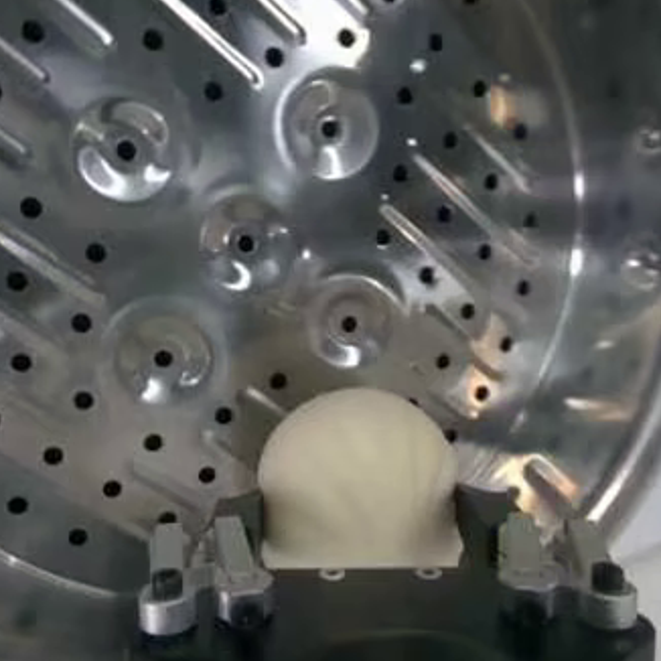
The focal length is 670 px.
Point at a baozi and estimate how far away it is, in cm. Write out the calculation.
Pixel: (355, 471)
Edges: (258, 478), (455, 478)
Size in the image = 455 - 258 = 197 px
Actual size ≈ 6.9 cm
Depth = focal length × actual size / size in the image = 670 × 6.9 / 197 = 23.5 cm
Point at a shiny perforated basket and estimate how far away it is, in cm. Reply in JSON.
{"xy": [86, 272], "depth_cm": 23.1}
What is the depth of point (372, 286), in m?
0.259
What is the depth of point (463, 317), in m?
0.273
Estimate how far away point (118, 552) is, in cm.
25.3
